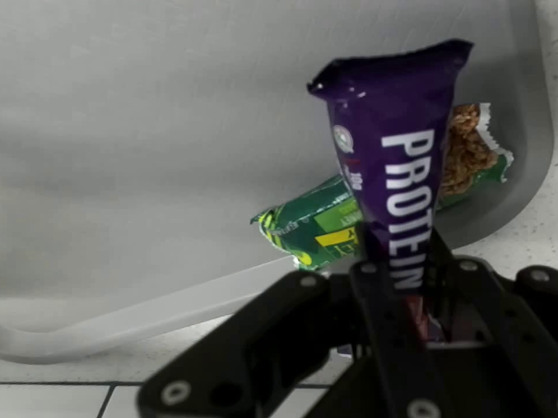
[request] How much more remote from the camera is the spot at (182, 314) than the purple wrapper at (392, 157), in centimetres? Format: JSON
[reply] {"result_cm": 18.0}
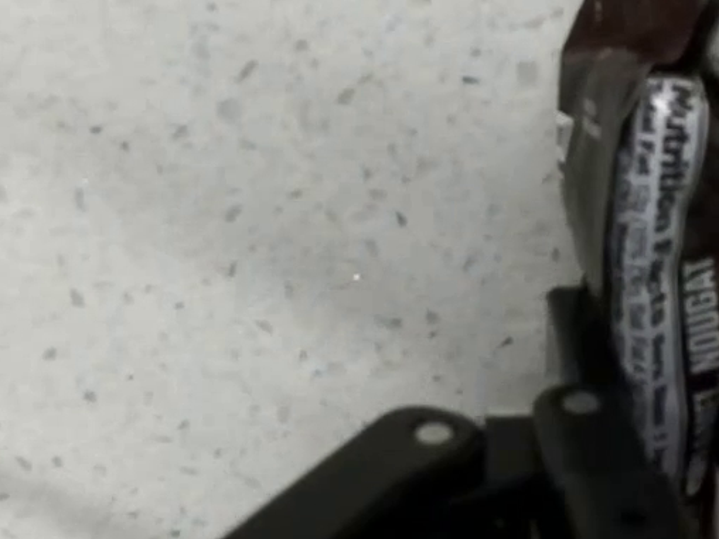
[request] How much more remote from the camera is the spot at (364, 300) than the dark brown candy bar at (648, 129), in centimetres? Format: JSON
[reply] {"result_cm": 5.5}
